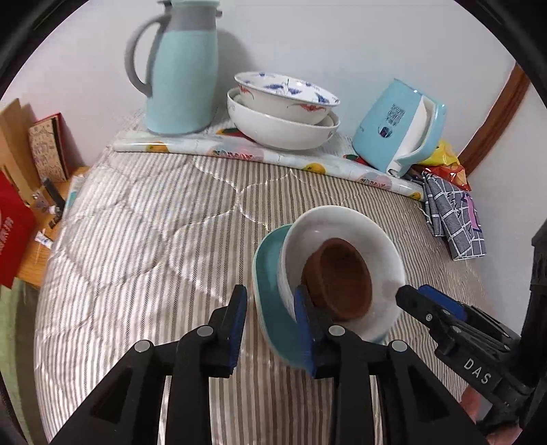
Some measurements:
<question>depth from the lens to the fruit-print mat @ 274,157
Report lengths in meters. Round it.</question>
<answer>~0.30 meters.</answer>
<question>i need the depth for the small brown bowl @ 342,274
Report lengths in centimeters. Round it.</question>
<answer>~17 centimeters.</answer>
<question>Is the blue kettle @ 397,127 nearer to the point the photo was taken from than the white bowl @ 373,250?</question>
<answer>No.</answer>
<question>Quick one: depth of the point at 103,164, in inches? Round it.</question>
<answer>~9 inches.</answer>
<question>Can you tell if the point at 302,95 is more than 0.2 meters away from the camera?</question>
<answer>Yes.</answer>
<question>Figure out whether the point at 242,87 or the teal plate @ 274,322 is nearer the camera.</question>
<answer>The teal plate @ 274,322.</answer>
